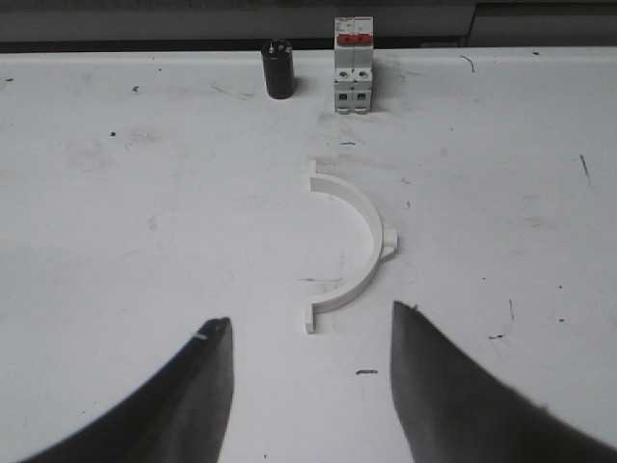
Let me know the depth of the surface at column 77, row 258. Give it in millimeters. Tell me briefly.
The depth of the surface at column 77, row 258 is 402 millimeters.
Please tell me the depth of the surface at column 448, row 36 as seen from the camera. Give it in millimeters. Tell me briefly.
Measured from the camera, the surface at column 448, row 36 is 518 millimeters away.
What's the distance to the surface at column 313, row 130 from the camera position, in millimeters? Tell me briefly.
The surface at column 313, row 130 is at a depth of 466 millimeters.
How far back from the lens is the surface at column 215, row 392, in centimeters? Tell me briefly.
The surface at column 215, row 392 has a depth from the camera of 9.4 centimeters.
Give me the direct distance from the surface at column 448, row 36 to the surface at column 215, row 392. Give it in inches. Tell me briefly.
The surface at column 448, row 36 and the surface at column 215, row 392 are 20.2 inches apart.
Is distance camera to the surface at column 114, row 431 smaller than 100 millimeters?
Yes.
